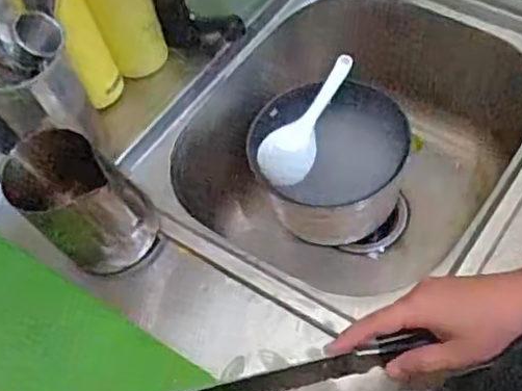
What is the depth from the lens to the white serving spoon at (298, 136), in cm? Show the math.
Edge pixels: (353, 61), (257, 166)
Real span across the view ~ 15.8 cm
Span in pixels = sqrt((353 - 257)**2 + (166 - 61)**2) = 142 px
Focal length ~ 660 px
Depth = focal length * real span / span in pixels = 660 * 15.8 / 142 = 73.4 cm
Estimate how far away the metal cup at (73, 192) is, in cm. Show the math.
Edge pixels: (17, 142), (142, 260)
Real span across the view ~ 14.2 cm
Span in pixels = sqrt((142 - 17)**2 + (260 - 142)**2) = 172 px
Depth = focal length * real span / span in pixels = 660 * 14.2 / 172 = 54.5 cm
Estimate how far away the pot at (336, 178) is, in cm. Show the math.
Edge pixels: (319, 82), (319, 245)
Real span across the view ~ 18.7 cm
Span in pixels = 245 - 82 = 163 px
Depth = focal length * real span / span in pixels = 660 * 18.7 / 163 = 75.7 cm
